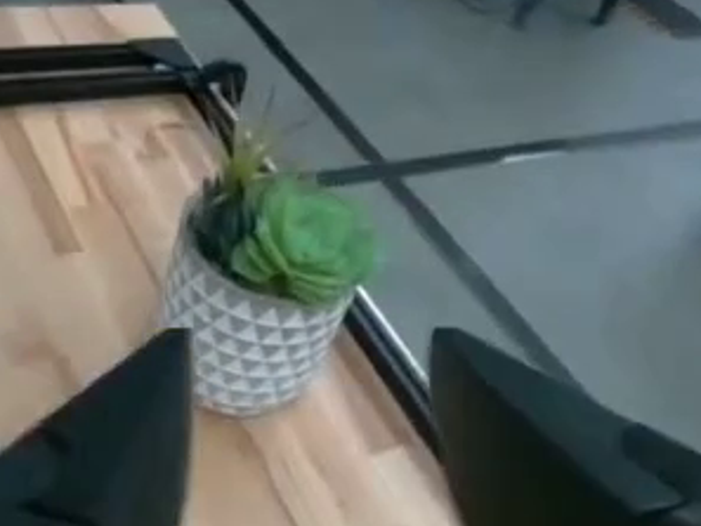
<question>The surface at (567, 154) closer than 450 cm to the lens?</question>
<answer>Yep.</answer>
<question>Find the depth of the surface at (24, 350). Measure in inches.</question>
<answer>Maybe 21.1 in.</answer>
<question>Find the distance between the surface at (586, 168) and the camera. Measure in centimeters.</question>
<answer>That's 283.2 cm.</answer>
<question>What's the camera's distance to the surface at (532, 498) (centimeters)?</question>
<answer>Roughly 8.6 cm from the viewpoint.</answer>
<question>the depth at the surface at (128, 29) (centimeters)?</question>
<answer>It's about 85.6 cm away.</answer>
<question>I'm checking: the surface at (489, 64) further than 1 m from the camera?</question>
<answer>Yep.</answer>
